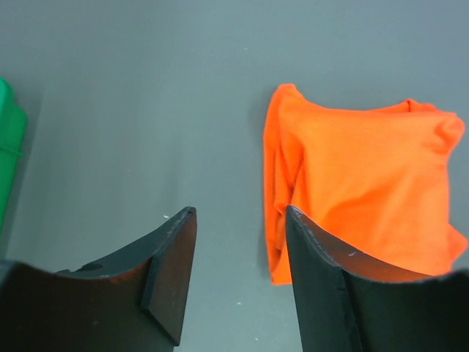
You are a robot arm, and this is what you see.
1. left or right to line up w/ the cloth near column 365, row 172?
right
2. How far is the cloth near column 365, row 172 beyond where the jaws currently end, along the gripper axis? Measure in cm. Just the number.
11.5
